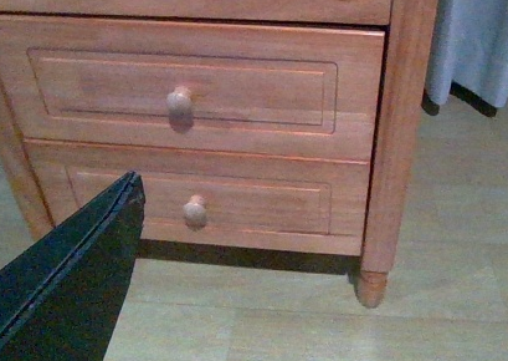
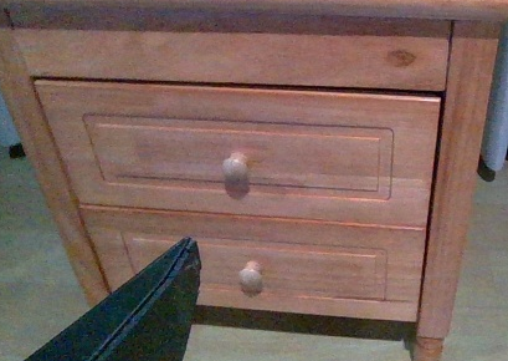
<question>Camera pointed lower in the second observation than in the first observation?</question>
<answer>no</answer>
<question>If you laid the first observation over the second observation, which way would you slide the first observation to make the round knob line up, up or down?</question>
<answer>down</answer>
